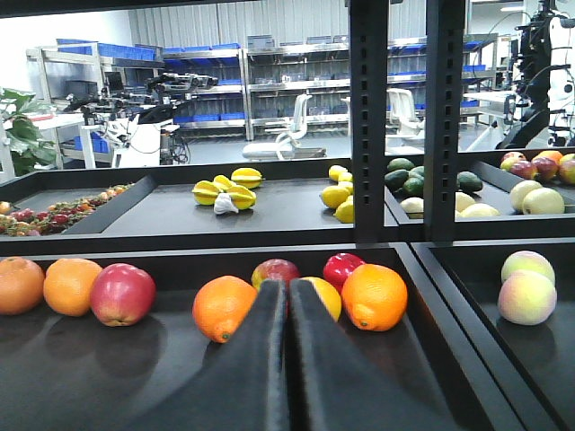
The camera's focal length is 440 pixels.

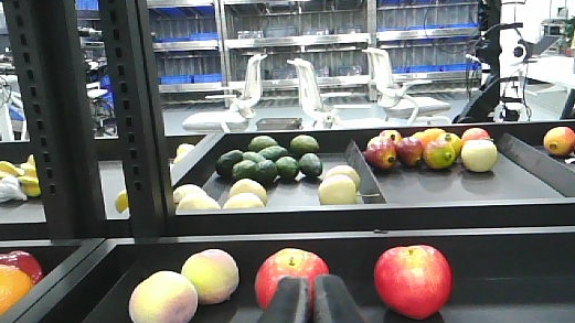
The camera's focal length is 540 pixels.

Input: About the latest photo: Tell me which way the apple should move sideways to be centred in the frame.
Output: Left.
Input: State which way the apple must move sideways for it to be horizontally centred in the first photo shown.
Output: Right.
